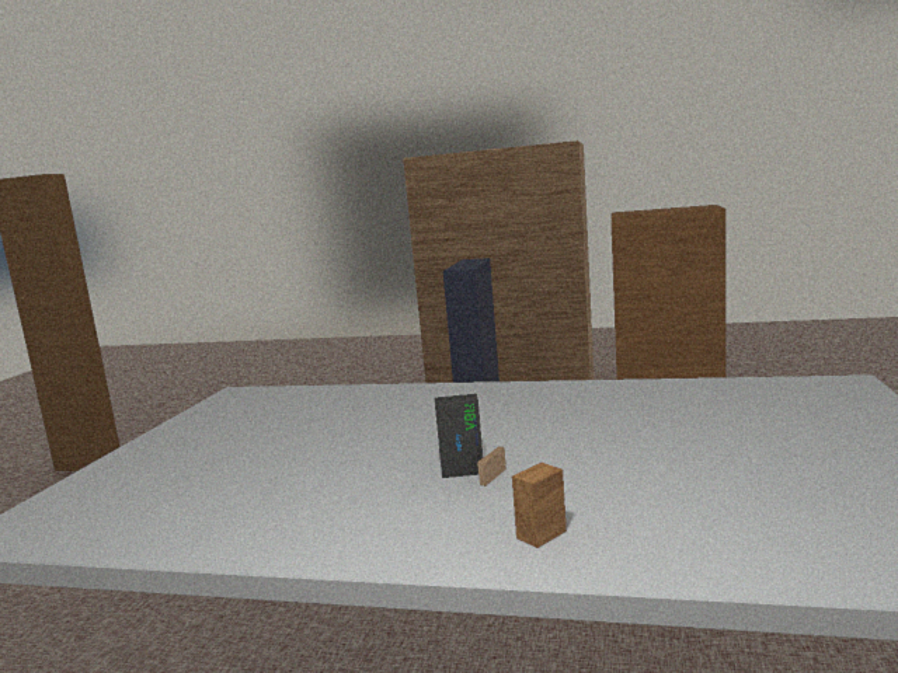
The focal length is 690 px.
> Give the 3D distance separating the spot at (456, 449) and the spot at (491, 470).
2.0 inches
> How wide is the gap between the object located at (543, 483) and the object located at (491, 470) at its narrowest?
4.6 inches
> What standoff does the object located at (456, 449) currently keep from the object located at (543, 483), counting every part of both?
5.9 inches
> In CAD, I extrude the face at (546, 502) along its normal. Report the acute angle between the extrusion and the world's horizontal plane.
0°
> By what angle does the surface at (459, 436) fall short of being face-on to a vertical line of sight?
90°
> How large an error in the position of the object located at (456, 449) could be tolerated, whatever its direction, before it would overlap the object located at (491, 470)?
0.4 inches
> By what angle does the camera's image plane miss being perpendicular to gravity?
78°
